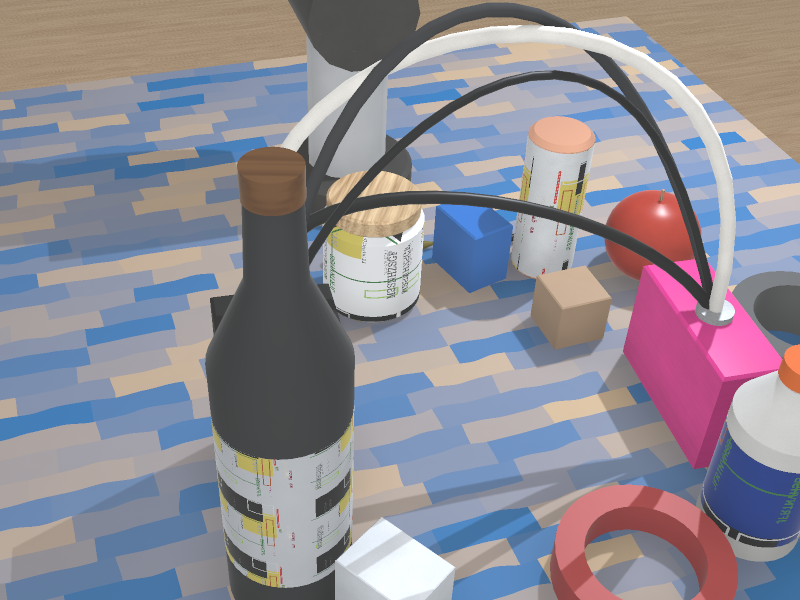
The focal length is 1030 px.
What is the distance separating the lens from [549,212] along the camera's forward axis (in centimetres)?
67.1

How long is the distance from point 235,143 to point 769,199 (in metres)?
0.525

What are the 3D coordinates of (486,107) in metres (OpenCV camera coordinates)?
(0.093, -0.207, 1.107)

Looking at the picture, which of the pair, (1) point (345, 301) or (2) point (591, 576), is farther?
(1) point (345, 301)

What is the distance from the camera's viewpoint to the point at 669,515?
66.2 cm

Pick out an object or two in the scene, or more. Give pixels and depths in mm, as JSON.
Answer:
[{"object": "jar", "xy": [374, 252], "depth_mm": 778}, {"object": "cube", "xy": [570, 307], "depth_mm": 789}]

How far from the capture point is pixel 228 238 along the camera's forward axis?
91.0 cm

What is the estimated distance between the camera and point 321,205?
0.920m

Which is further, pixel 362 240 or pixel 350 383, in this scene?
pixel 362 240

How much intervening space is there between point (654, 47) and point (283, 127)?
0.477m

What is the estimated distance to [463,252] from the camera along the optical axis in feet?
2.784

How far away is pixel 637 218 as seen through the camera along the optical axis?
843 mm

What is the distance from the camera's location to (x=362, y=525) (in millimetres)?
676

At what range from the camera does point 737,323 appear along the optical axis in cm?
71.0

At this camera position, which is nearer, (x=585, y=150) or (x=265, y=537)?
(x=265, y=537)

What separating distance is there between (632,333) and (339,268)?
0.759ft

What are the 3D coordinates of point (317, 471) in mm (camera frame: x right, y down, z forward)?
(-43, 89, 535)

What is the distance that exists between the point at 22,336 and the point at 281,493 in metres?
0.360
